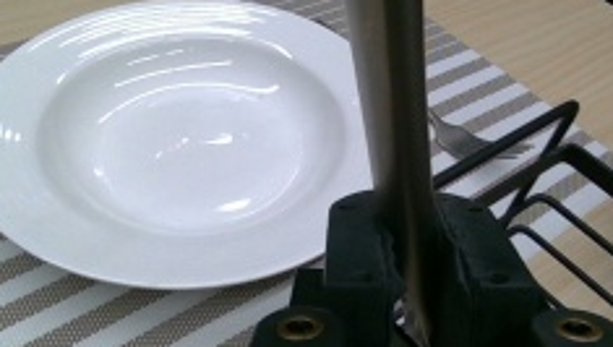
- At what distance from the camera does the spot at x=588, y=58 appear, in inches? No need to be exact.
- The depth is 17 in.
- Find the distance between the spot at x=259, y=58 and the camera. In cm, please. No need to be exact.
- About 35 cm.
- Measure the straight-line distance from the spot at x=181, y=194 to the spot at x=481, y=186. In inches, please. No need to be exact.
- I get 6 in.
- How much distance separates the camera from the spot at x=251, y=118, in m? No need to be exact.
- 0.33 m, roughly.
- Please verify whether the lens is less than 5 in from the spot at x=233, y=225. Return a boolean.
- false
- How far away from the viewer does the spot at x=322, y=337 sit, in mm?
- Roughly 68 mm from the viewpoint.
